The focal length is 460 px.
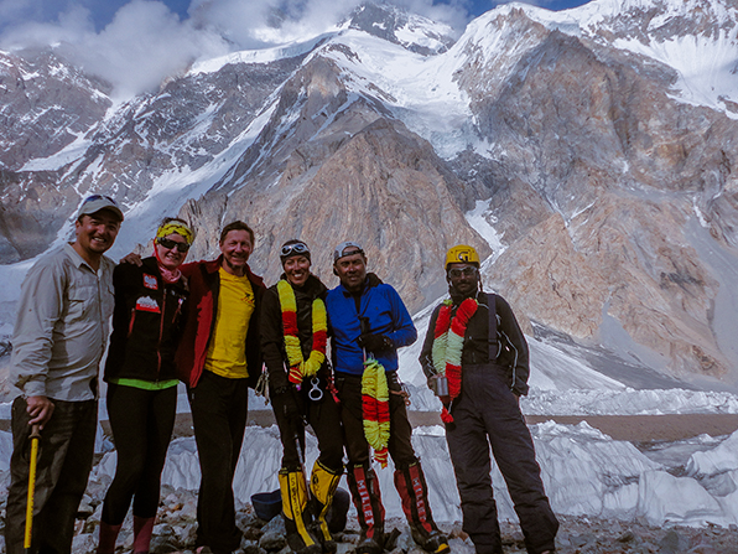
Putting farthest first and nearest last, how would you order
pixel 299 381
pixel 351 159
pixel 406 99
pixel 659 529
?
pixel 406 99, pixel 351 159, pixel 659 529, pixel 299 381

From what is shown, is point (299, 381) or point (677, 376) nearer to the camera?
point (299, 381)

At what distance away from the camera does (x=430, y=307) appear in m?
34.3

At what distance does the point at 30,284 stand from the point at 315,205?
132 ft

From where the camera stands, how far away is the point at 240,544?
3.68 m

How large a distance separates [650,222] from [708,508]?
3831cm

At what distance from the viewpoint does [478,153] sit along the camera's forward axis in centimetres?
5678

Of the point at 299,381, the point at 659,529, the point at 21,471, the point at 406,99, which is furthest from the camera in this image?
the point at 406,99

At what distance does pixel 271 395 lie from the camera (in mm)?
3718

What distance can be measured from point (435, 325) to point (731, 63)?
70764 mm

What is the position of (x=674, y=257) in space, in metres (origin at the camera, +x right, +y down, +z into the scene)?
(24.28, -1.60, 37.38)

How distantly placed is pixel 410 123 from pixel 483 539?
207ft

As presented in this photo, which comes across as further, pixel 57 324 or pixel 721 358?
pixel 721 358

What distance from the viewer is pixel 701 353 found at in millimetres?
29591

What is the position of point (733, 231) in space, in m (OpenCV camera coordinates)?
(31.11, -3.94, 40.17)

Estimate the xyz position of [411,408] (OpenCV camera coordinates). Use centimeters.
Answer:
(179, 554, 1968)

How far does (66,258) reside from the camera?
300 cm

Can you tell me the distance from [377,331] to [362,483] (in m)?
1.23

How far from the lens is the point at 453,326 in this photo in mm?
3951

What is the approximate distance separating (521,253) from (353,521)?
33.6 m

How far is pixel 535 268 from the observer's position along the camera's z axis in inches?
1356

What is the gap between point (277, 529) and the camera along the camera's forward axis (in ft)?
13.1

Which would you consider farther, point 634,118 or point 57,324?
point 634,118
